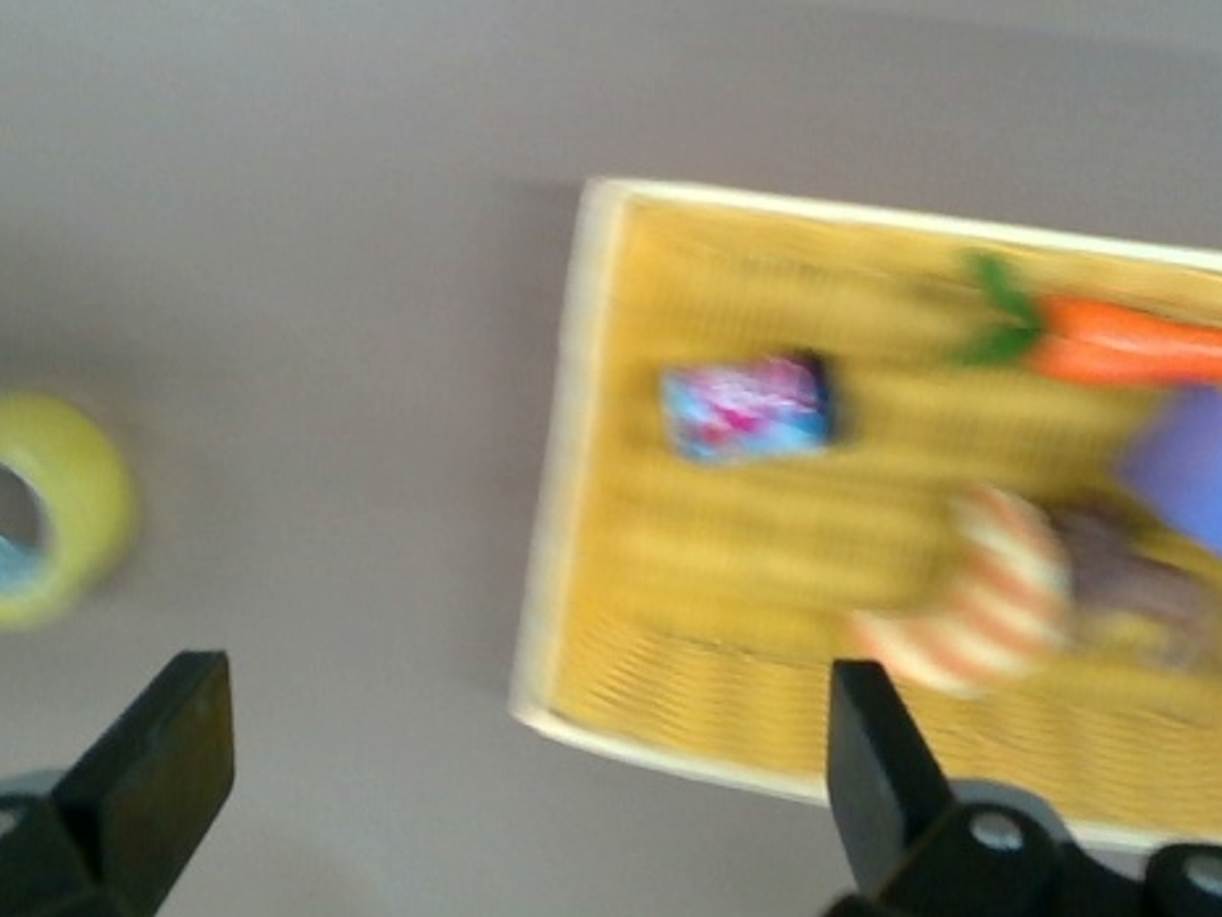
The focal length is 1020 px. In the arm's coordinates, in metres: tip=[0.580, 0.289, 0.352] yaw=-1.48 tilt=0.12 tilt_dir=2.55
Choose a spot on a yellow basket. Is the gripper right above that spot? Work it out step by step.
Yellow basket: pixel (692, 589)
Where the gripper would land: (627, 303)
Error right in the image ≈ 0.033 m
Error up in the image ≈ -0.167 m
Image right, in the arm's axes = (cos(yaw), sin(yaw)) = (cos(-1.48), sin(-1.48)) = (0.091, -0.996)
Image up, in the arm's axes = (-sin(yaw), cos(yaw)) = (0.996, 0.091)
Move = error right × image right + error up × image up = 0.033 × (0.091, -0.996) + (-0.167) × (0.996, 0.091) = (-0.163, -0.048) m
New position = tip + move = (0.580, 0.289) + (-0.163, -0.048) = (0.417, 0.241) m
Distance to move = √((-0.163)² + (-0.048)²) = 0.170 m
Lined up (within 0.02 m)? 0.170 ≥ 0.02, so no
